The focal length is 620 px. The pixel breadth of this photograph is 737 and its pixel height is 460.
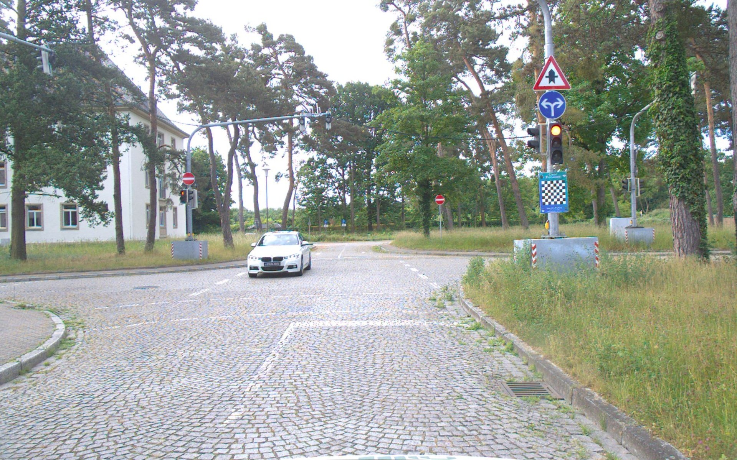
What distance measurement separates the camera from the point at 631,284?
422 inches

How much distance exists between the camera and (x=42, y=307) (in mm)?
15174

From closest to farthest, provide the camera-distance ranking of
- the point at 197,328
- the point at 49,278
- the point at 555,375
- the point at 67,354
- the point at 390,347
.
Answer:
the point at 555,375 → the point at 390,347 → the point at 67,354 → the point at 197,328 → the point at 49,278

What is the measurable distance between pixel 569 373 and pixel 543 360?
670 millimetres

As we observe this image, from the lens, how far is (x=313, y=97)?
58.6 metres

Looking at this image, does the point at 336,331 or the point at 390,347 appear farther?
the point at 336,331

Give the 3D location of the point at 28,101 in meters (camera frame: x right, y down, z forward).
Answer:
(-14.65, -5.04, 26.28)

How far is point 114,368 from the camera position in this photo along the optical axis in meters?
7.46

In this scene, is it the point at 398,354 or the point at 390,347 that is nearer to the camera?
the point at 398,354

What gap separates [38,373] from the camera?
7646 millimetres

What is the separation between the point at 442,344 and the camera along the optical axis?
8293 mm

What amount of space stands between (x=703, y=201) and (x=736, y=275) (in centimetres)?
388

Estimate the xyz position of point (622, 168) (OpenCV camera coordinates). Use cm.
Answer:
(1750, -389, 4375)

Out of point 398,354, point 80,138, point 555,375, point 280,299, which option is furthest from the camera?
point 80,138

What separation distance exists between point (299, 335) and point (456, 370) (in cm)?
302

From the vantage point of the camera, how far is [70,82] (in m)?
25.6

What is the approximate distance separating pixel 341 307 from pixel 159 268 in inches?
698

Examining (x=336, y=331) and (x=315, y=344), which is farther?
(x=336, y=331)

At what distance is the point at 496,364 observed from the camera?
23.9 feet

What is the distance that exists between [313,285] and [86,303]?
5.77m

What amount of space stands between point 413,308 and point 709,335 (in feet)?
20.1

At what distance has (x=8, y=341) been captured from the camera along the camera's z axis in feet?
30.9

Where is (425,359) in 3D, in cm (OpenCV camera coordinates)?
(60, 151, 735)
